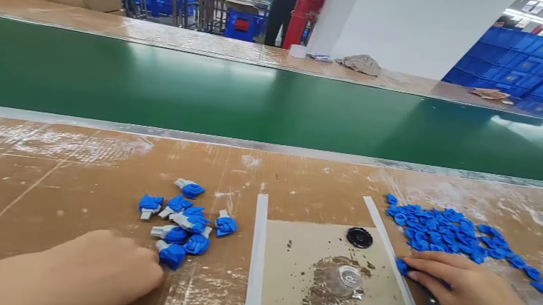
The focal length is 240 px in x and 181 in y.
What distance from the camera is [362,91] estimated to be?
1401mm

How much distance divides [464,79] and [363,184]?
6.608 ft

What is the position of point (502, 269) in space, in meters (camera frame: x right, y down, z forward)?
(0.332, 0.223, 0.340)

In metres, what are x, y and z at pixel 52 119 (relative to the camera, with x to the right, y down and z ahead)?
(-0.387, -0.078, 0.420)

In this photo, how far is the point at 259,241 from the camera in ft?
0.975

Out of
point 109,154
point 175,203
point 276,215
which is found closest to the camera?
point 175,203

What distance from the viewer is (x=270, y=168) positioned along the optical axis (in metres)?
0.409

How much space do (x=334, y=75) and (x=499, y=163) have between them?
4.561 feet

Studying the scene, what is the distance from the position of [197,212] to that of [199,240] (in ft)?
0.146

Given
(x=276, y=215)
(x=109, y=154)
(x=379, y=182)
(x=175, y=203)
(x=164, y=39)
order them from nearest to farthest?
1. (x=175, y=203)
2. (x=276, y=215)
3. (x=109, y=154)
4. (x=379, y=182)
5. (x=164, y=39)

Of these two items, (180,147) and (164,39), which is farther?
(164,39)

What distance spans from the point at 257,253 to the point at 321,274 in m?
0.079

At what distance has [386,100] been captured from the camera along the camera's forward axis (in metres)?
1.328

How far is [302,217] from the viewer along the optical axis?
339 mm

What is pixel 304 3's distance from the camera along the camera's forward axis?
5.002ft

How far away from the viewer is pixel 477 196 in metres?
0.468

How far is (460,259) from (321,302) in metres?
0.164

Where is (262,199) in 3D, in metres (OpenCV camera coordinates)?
(-0.012, 0.092, 0.351)

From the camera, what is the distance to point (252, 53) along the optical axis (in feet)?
3.263

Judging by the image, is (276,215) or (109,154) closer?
(276,215)

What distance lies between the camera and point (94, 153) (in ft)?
1.196

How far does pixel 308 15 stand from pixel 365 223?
6.343 feet
